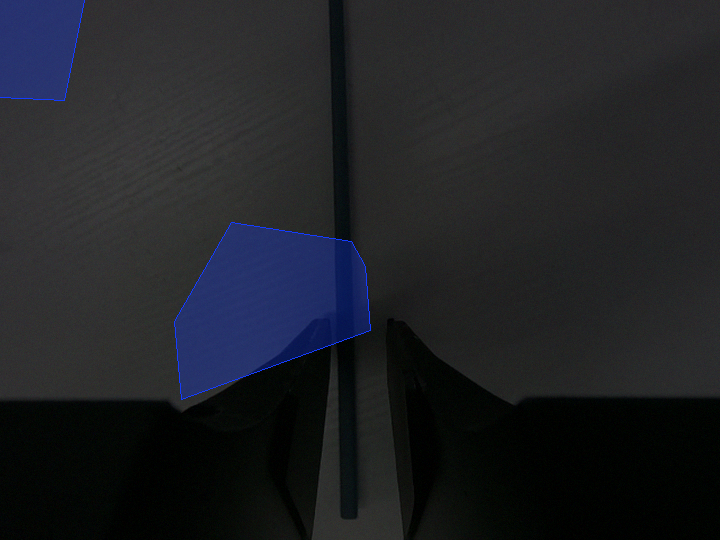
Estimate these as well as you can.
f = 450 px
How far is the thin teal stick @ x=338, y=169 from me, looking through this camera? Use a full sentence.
The estimated depth of the thin teal stick @ x=338, y=169 from the camera is 136 mm.
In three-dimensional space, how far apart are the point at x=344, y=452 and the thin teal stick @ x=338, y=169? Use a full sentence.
A straight line from the point at x=344, y=452 to the thin teal stick @ x=338, y=169 would be 99 mm long.
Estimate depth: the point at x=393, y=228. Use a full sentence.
The camera's distance to the point at x=393, y=228 comes out to 141 mm.
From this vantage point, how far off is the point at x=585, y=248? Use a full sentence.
The range from the camera to the point at x=585, y=248 is 140 mm.
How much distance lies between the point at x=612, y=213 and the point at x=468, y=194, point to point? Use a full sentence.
Taking depth into account, the point at x=612, y=213 and the point at x=468, y=194 are 46 mm apart.
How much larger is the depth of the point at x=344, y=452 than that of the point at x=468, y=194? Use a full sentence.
The point at x=344, y=452 is more remote from the camera than the point at x=468, y=194 by 21 mm.
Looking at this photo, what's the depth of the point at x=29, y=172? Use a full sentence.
From where the picture was taken, the point at x=29, y=172 is about 140 mm away.
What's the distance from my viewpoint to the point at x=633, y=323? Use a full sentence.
The camera sees the point at x=633, y=323 at a depth of 145 mm.
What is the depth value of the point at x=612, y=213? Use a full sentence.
The camera is separated from the point at x=612, y=213 by 137 mm.
